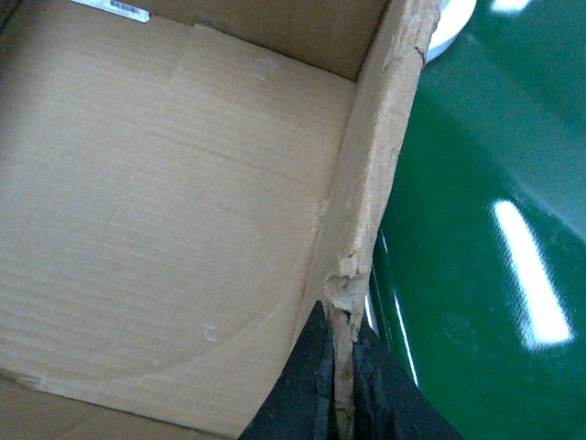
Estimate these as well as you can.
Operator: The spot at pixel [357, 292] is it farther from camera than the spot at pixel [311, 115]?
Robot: no
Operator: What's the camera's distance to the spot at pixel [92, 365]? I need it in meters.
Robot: 0.220 metres
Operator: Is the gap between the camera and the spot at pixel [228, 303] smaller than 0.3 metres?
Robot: yes
